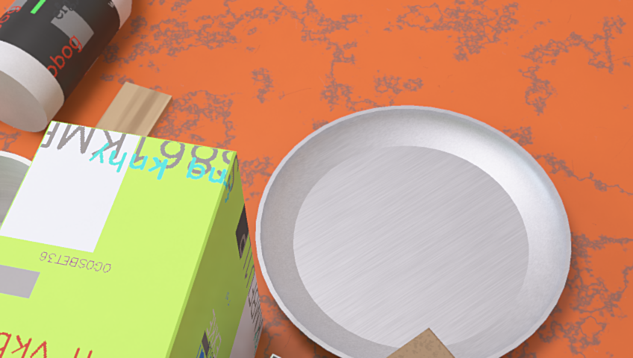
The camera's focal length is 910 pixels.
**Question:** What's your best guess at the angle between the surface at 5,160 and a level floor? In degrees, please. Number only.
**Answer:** 86

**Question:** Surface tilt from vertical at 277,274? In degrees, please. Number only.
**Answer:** 55

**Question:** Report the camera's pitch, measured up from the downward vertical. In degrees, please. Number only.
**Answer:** 34

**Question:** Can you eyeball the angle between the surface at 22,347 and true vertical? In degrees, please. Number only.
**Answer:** 90

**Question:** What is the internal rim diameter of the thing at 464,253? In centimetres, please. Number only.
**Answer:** 13.7

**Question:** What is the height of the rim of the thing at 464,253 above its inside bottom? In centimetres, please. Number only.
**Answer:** 1.1

